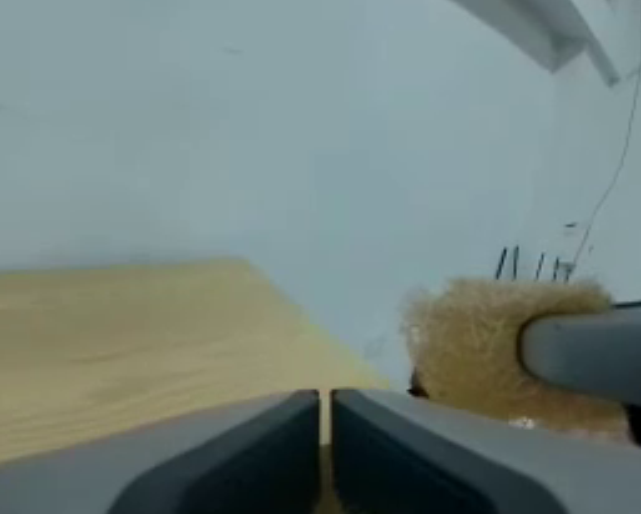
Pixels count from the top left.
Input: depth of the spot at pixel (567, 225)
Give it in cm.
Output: 156.5 cm
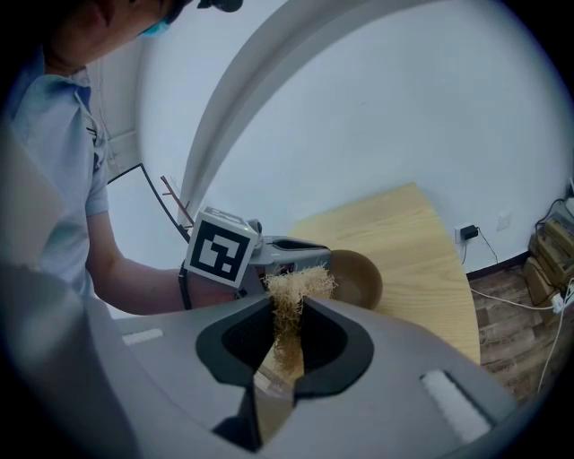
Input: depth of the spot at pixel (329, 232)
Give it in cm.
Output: 42.7 cm
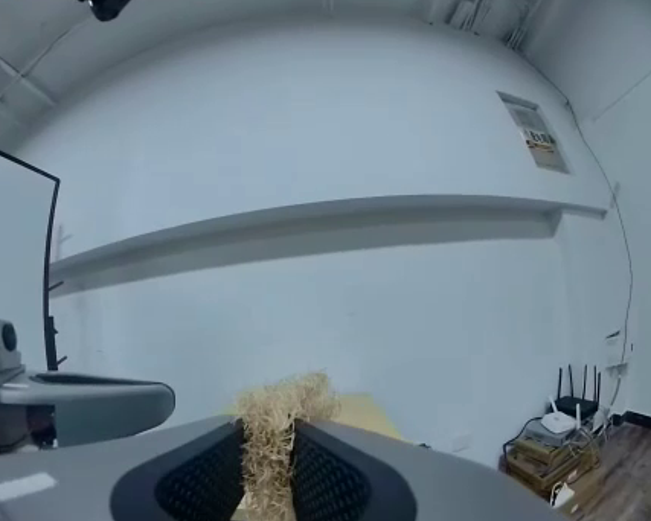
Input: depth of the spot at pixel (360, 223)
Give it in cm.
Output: 99.1 cm
